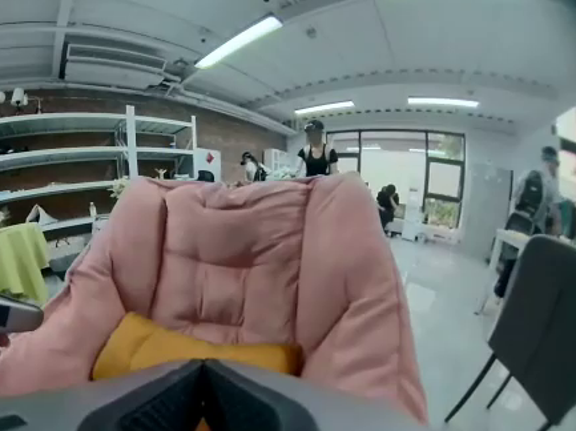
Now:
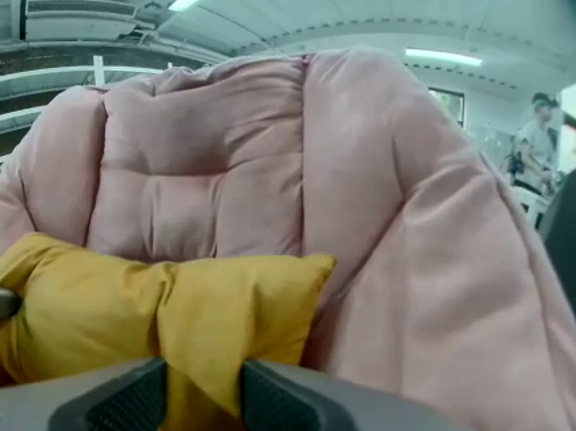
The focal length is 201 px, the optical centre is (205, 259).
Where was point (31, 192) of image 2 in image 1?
[117, 268]
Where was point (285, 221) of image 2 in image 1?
[286, 306]
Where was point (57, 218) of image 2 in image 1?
[136, 288]
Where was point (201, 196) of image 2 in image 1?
[235, 282]
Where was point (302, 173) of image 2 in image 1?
[299, 275]
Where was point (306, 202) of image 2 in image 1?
[299, 296]
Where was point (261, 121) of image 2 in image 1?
[276, 239]
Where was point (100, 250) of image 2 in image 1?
[166, 313]
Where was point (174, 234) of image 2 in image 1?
[217, 307]
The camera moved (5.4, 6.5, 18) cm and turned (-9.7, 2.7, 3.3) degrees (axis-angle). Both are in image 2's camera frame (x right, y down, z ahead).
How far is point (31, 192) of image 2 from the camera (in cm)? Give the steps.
In image 1: (117, 268)
Lens distortion: too large to triangulate
Depth ≈ 25.3 cm
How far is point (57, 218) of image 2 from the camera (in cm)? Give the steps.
In image 1: (136, 288)
Lens distortion: too large to triangulate
Depth ≈ 28.0 cm
